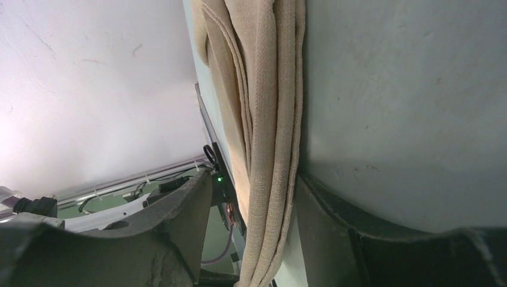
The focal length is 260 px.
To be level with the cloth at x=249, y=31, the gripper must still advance 37 mm.
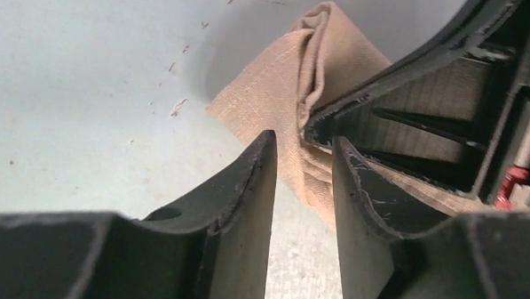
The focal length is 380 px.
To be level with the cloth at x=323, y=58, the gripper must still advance 51 mm.
